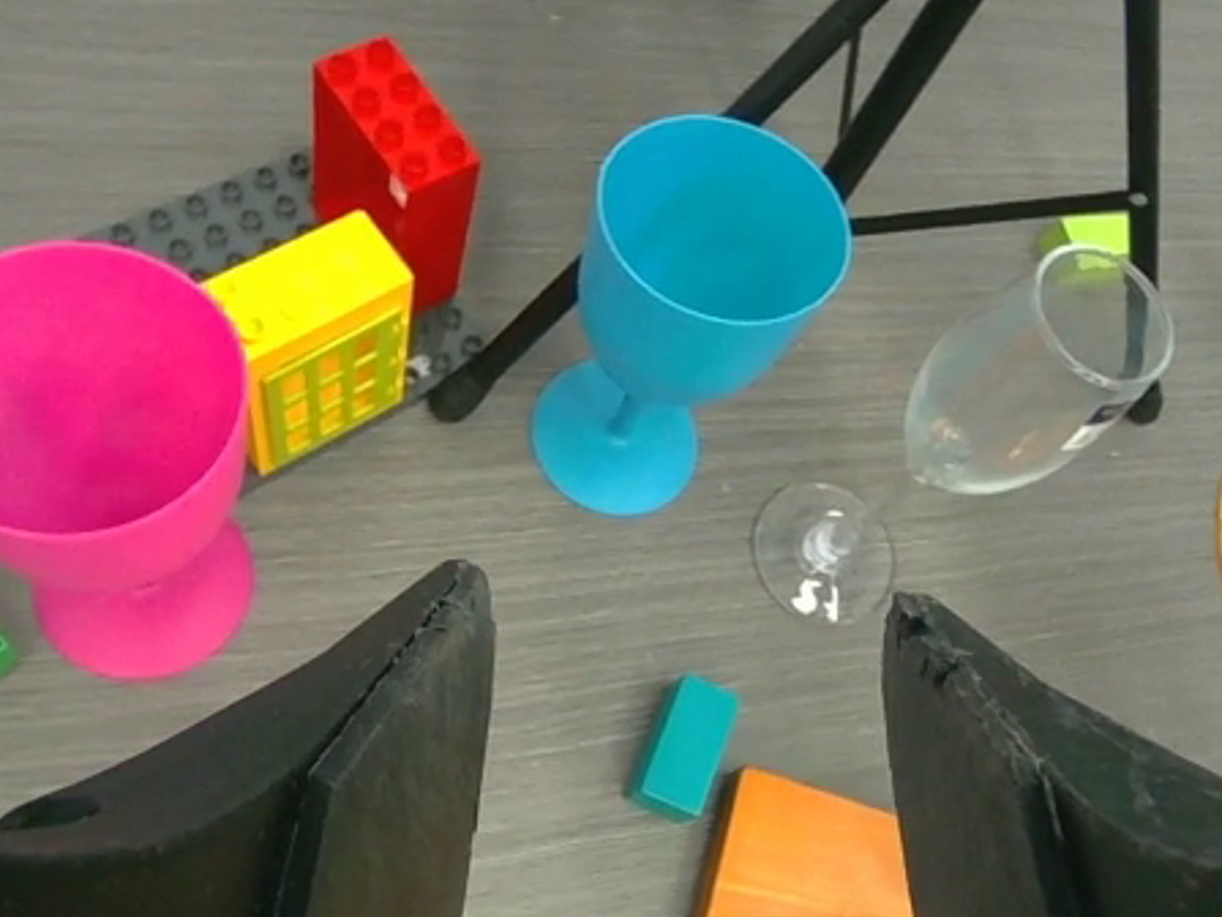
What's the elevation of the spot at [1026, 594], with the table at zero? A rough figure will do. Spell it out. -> Zero centimetres.
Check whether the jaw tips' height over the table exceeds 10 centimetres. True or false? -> True.
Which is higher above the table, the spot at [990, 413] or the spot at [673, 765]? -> The spot at [990, 413].
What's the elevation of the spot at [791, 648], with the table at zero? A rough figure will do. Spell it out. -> Zero centimetres.
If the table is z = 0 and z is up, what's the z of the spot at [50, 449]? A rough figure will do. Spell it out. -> Nine centimetres.
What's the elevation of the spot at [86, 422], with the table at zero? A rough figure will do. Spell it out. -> Nine centimetres.
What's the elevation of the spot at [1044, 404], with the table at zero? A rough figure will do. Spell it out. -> Nineteen centimetres.
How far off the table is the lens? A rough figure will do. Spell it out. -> Forty-six centimetres.
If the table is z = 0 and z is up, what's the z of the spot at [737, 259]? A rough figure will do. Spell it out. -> Eleven centimetres.
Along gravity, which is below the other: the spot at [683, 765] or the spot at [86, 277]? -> The spot at [683, 765].
